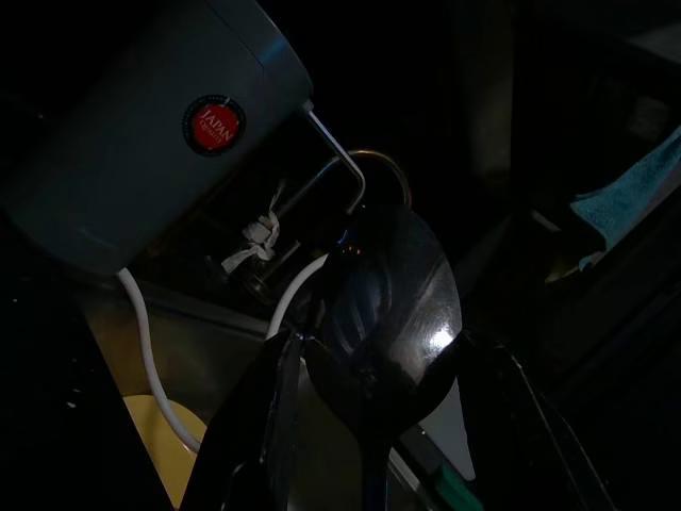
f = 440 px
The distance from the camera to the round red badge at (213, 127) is three hundred ten millimetres.
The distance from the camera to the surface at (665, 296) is six hundred sixteen millimetres.
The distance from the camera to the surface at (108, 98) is two hundred eighty-nine millimetres.
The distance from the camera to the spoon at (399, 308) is one hundred six millimetres.
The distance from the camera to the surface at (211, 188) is three hundred sixty-seven millimetres.
